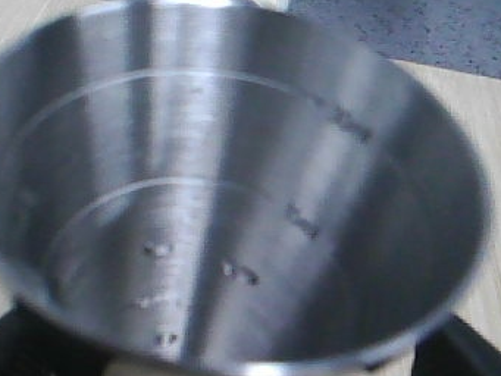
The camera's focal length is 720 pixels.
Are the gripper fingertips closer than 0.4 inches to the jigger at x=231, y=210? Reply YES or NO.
NO
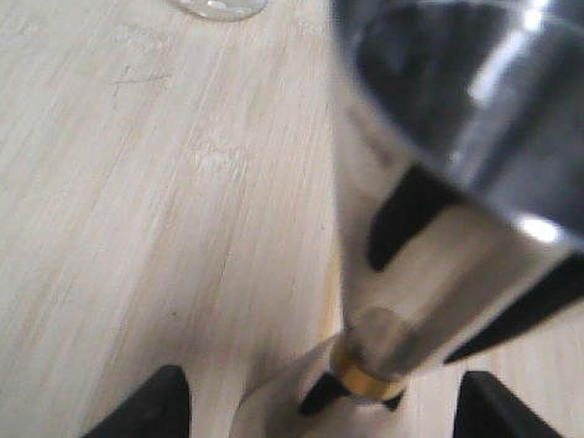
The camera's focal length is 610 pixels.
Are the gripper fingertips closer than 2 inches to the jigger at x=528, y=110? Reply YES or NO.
NO
